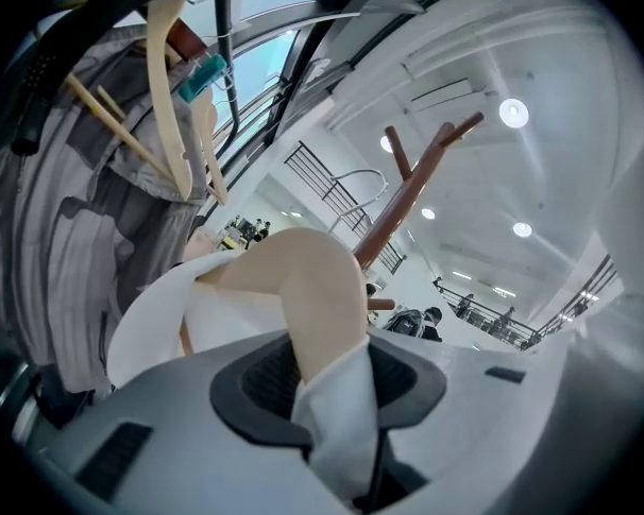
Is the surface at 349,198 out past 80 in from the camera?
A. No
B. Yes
B.
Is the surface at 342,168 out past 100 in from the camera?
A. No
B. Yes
B.
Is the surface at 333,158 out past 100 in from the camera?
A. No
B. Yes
B.
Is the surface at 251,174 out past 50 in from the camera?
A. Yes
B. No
A.
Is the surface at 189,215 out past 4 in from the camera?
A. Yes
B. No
A.
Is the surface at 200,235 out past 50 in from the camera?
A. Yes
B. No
A.
